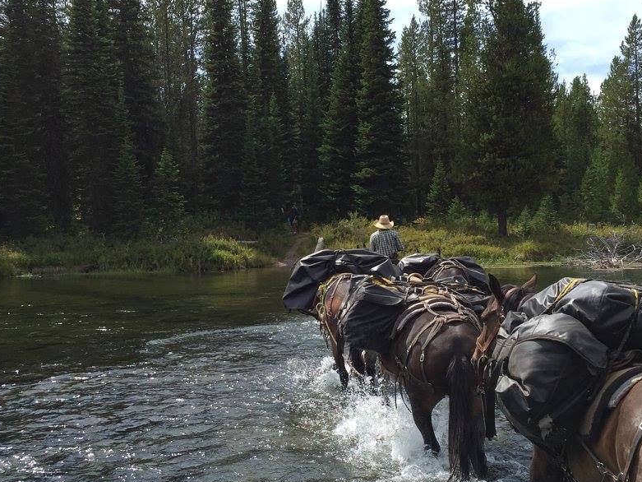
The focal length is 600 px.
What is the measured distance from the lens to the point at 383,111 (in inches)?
1778

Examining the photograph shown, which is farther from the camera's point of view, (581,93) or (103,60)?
(581,93)

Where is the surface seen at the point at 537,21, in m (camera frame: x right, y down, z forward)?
(13.15, -13.30, 36.84)

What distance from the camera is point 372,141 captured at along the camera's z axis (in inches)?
1732

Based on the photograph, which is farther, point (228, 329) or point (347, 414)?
point (228, 329)

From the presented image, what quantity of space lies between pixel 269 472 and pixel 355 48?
4866cm

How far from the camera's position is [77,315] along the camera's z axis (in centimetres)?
1718

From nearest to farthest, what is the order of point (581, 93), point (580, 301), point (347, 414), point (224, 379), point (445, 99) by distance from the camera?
point (580, 301) < point (347, 414) < point (224, 379) < point (445, 99) < point (581, 93)

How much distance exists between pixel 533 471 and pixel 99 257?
32.9 meters

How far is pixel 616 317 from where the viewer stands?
372cm

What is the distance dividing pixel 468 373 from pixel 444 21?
169 ft

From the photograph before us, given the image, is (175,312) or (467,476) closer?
(467,476)

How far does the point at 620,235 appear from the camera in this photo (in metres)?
32.3

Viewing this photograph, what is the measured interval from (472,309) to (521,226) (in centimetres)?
3074

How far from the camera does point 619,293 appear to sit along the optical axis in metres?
3.79

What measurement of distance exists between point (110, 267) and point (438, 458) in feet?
98.7

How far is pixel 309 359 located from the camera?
1152 centimetres

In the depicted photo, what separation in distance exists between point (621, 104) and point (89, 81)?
50.5m

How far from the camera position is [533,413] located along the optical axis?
356 centimetres

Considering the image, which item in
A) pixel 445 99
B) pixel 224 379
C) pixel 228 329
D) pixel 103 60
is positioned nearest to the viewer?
pixel 224 379

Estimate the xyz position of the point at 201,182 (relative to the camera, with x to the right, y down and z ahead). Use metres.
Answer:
(-9.05, -4.44, 45.90)

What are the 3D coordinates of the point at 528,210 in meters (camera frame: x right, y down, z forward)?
(13.56, -1.95, 39.32)

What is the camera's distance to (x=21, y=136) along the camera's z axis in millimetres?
40343
